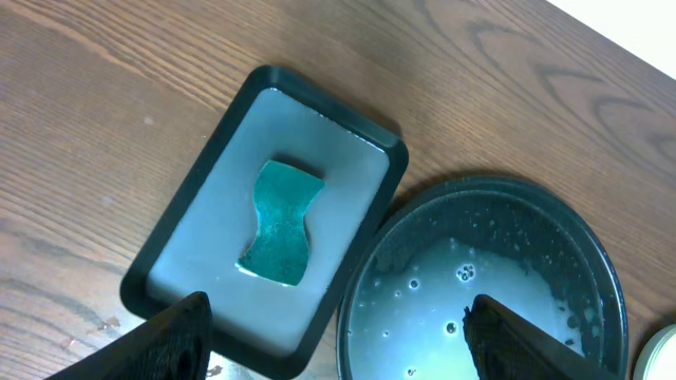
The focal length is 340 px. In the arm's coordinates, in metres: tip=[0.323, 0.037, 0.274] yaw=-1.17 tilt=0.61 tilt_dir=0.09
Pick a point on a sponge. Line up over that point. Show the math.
Sponge: at (276, 258)
Going straight down, the gripper lands at: (285, 253)
Offset right in the picture ≈ -0.009 m
Offset up in the picture ≈ -0.005 m
Picture right, in the arm's axes = (cos(yaw), sin(yaw)) = (cos(-1.17), sin(-1.17)) = (0.390, -0.921)
Picture up, in the arm's axes = (-sin(yaw), cos(yaw)) = (0.921, 0.390)
Move = offset right × picture right + offset up × picture up = -0.009 × (0.390, -0.921) + (-0.005) × (0.921, 0.390) = (-0.008, 0.006) m
Goal = tip + move = (0.323, 0.037) + (-0.008, 0.006) = (0.315, 0.043) m
Distance to move = √((-0.008)² + 0.006²) = 0.010 m
Lined up to begin with (within 0.02 m)? 0.010 < 0.02, so yes
